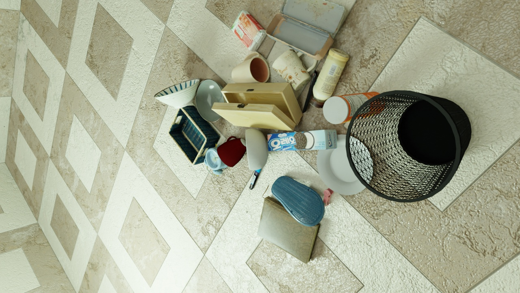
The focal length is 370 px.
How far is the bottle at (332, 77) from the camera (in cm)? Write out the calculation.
Edge pixels: (340, 50), (316, 107)
True span ≈ 17.1 cm
Span in pixels = √((340 - 316)² + (107 - 50)²) = 62 px
Depth = focal length × true span / span in pixels = 370 × 17.1 / 62 = 102.0 cm
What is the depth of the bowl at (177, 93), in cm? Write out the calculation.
Edge pixels: (154, 96), (200, 81)
True span ≈ 17.6 cm
Span in pixels = √((200 - 154)² + (96 - 81)²) = 48 px
Depth = focal length × true span / span in pixels = 370 × 17.6 / 48 = 135.7 cm
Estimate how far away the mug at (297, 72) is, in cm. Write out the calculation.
Edge pixels: (283, 52), (309, 79)
True span ≈ 10.9 cm
Span in pixels = √((309 - 283)² + (79 - 52)²) = 37 px
Depth = focal length × true span / span in pixels = 370 × 10.9 / 37 = 109.0 cm
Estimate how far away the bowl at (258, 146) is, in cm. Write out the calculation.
Edge pixels: (254, 128), (259, 169)
True span ≈ 13.2 cm
Span in pixels = √((259 - 254)² + (169 - 128)²) = 41 px
Depth = focal length × true span / span in pixels = 370 × 13.2 / 41 = 119.1 cm
